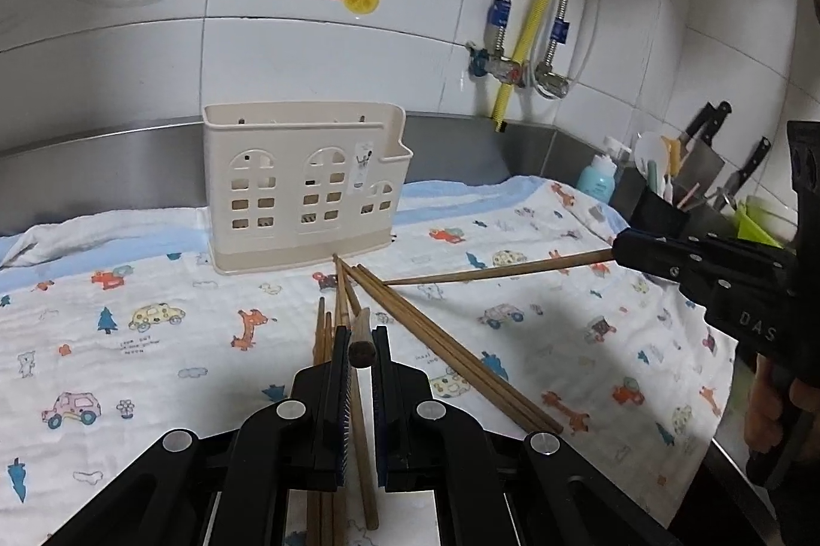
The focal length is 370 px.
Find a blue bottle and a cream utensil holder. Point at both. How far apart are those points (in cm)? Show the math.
Blue bottle: at (598, 177), depth ≈ 53.0 cm
Cream utensil holder: at (305, 192), depth ≈ 30.4 cm
Gap across the image ≈ 45.7 cm
Depth gap = 53.0 − 30.4 = 22.6 cm
Straight-line distance = √(gap across the image² + depth gap²) = √(45.7² + 22.6²) = 51.0 cm
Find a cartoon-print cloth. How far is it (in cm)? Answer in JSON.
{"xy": [59, 336], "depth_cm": 22.0}
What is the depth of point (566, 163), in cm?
63.1
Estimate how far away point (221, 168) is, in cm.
26.7
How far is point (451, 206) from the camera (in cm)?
51.1
